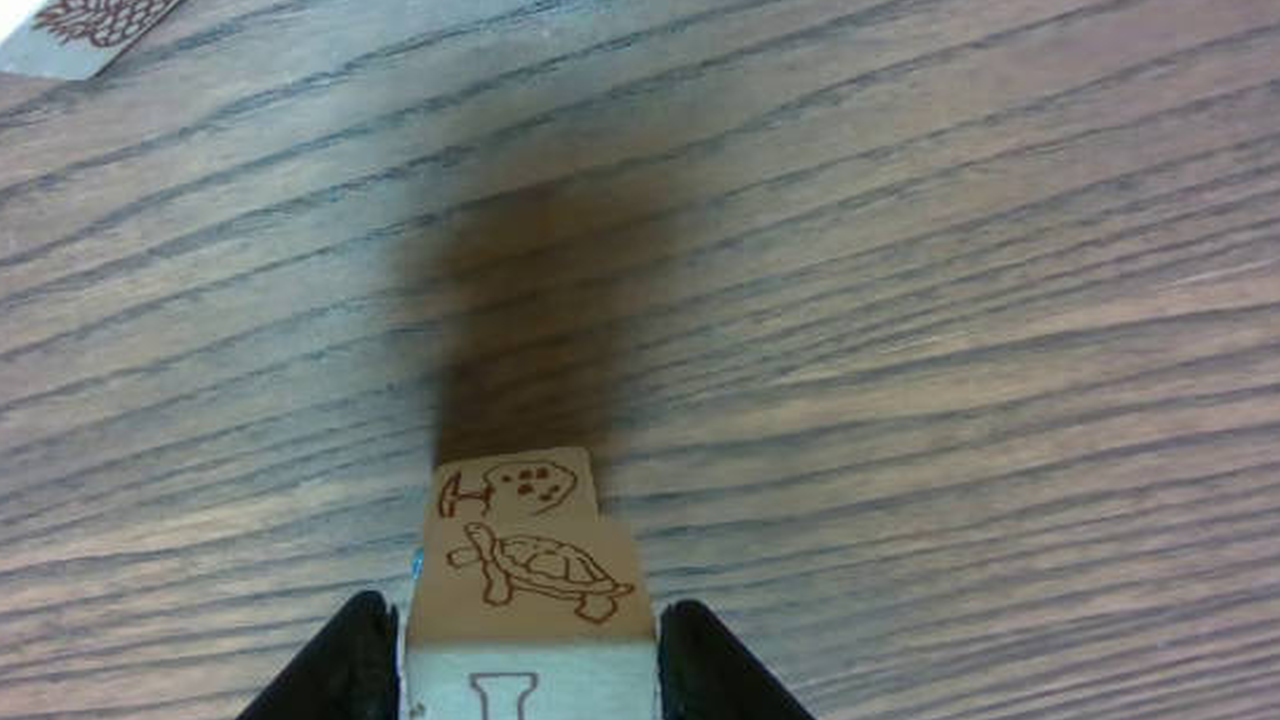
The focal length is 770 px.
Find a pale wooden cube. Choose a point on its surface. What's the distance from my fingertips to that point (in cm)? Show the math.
Where the fingertips would meet: at (546, 638), depth ≈ 9.5 cm
Pale wooden cube: at (532, 620), depth ≈ 8.9 cm
Ahead = object depth − fingertip depth = 8.9 − 9.5 = -0.6 cm
Right of the fingertips ≈ -0.2 cm
Down from the fingertips ≈ -0.4 cm
Straight-line distance = √(ahead² + right² + down²) = √((-0.6)² + (-0.2)² + (-0.4)²) = 0.7 cm
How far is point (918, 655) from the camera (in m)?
0.164
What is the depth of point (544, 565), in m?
0.101
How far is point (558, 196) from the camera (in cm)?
13.4
